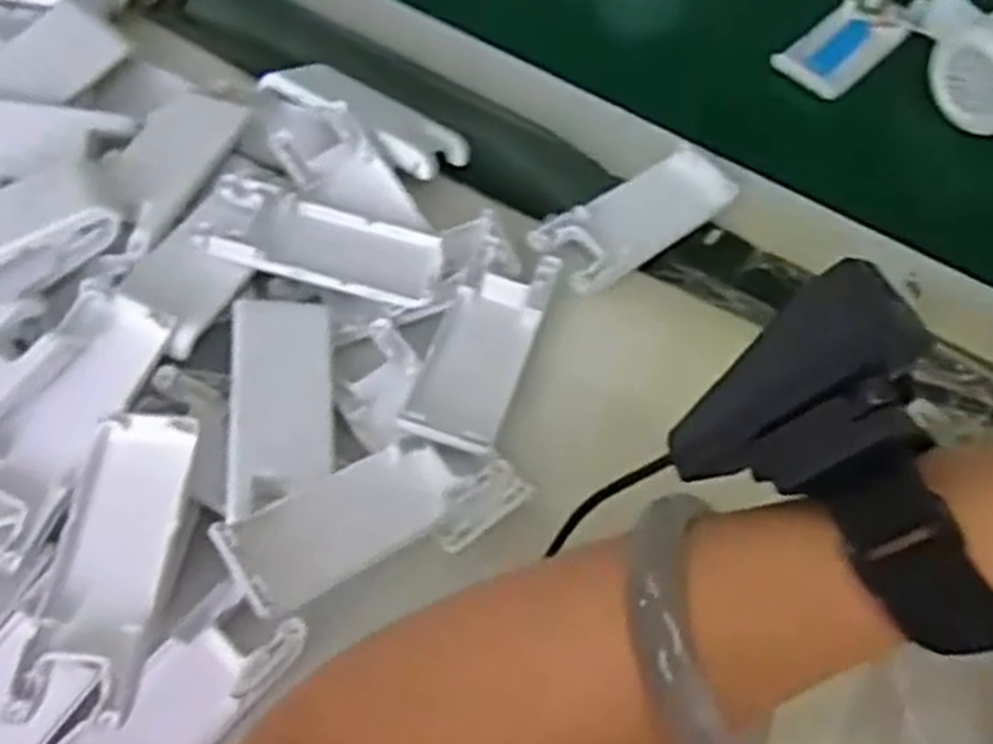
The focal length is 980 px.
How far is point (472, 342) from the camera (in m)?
0.394
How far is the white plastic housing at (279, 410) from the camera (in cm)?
38.0
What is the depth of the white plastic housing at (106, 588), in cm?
34.0
